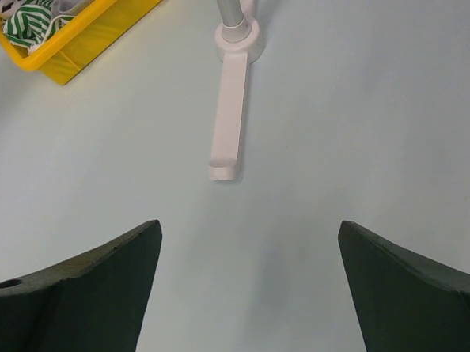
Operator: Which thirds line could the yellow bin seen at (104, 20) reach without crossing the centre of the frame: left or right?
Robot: Left
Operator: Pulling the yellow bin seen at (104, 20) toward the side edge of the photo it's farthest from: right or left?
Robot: Right
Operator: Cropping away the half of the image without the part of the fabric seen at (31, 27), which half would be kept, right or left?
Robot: Left
